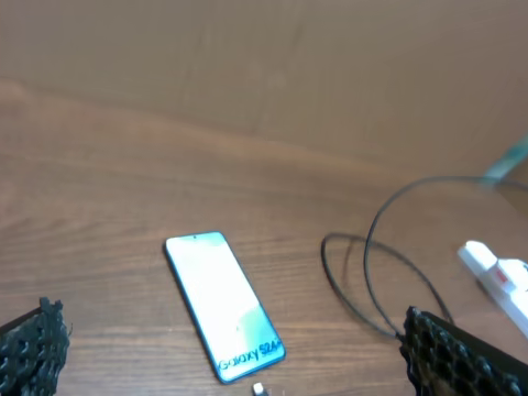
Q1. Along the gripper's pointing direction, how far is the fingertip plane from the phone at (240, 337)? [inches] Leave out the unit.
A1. 6.9

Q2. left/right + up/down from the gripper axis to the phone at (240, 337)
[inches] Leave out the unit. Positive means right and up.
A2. [0.1, -7.7]

